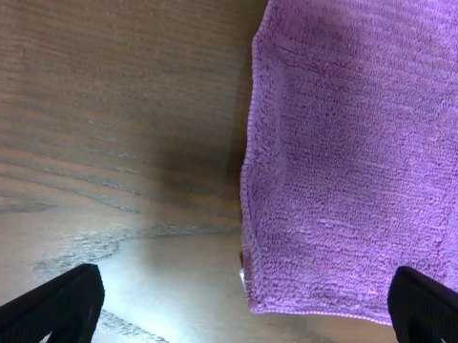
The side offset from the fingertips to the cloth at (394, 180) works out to 9.2cm right.
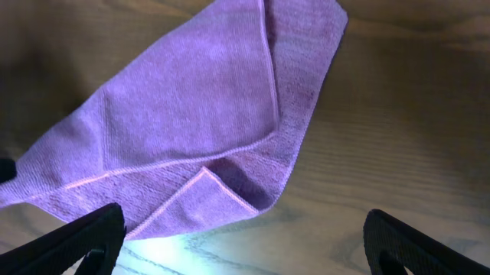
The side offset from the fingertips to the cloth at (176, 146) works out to 6.5cm left.
